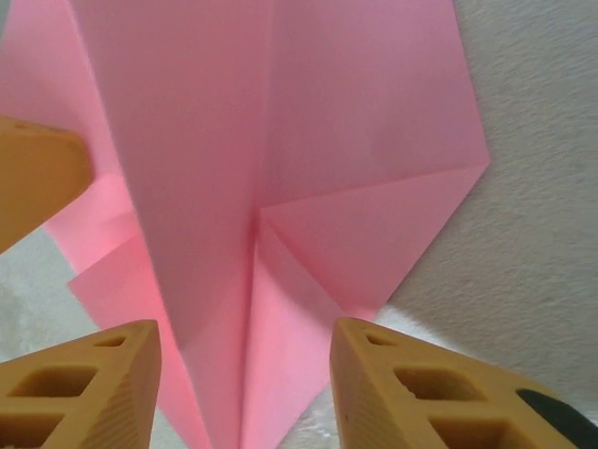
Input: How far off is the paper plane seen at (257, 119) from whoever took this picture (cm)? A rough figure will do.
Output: 11
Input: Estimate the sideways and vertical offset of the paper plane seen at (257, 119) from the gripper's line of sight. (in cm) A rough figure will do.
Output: right by 0, up by 4
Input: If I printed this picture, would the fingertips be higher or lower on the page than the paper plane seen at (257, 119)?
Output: lower
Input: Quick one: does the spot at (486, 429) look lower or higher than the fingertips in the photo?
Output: lower
